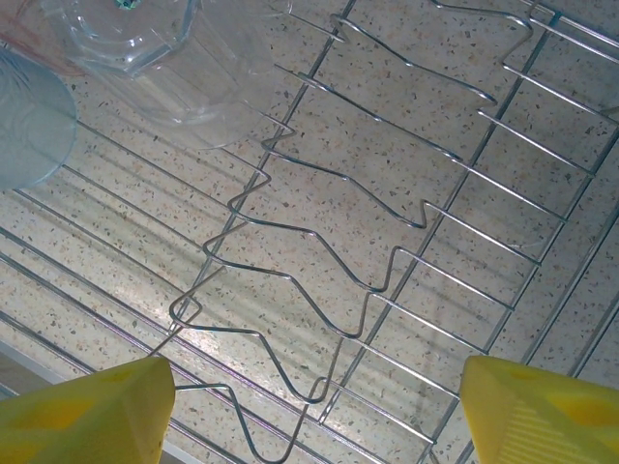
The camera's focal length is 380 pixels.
If the light blue cup @ <37, 106> were pushed directly away from the centre of the photo, which way would it move in the image, left or right? left
With the camera held level facing south, which way from centre lies the light blue cup @ <37, 106>, east or west? east
